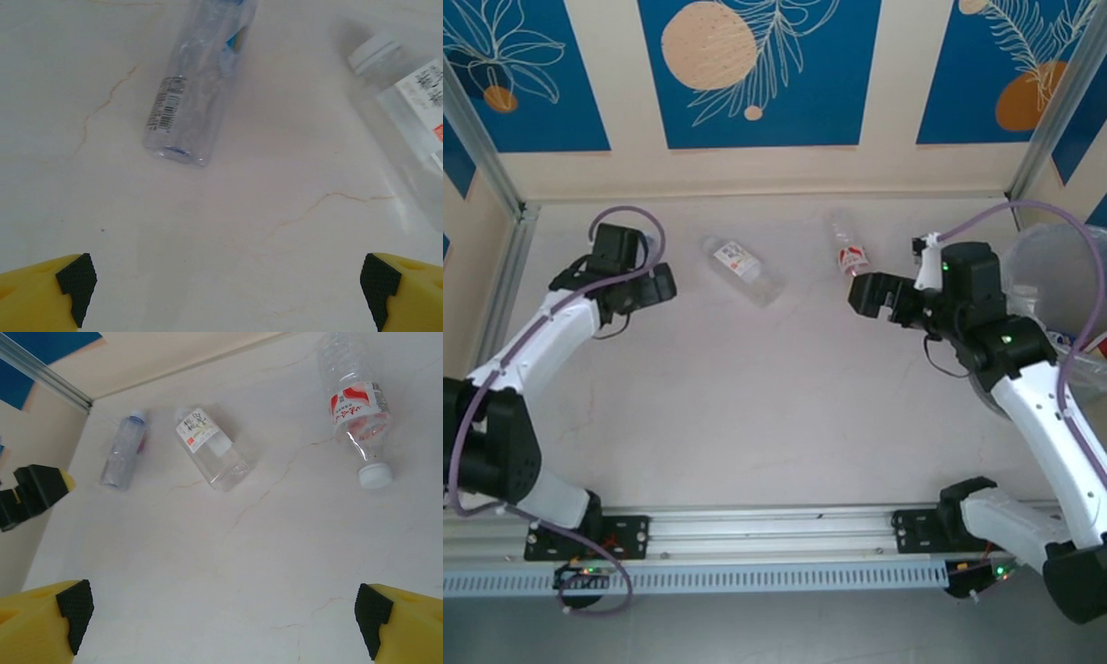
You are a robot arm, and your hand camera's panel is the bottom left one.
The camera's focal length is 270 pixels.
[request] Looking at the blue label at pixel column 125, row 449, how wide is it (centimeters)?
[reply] approx. 5.4 centimeters
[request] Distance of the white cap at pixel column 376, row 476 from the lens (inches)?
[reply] approx. 11.4 inches
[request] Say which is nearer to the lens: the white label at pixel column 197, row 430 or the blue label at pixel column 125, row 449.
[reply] the white label
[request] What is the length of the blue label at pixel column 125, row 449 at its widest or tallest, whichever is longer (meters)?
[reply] approx. 0.177 meters
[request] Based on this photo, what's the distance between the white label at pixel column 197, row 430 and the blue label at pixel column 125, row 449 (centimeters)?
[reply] approx. 18.8 centimeters
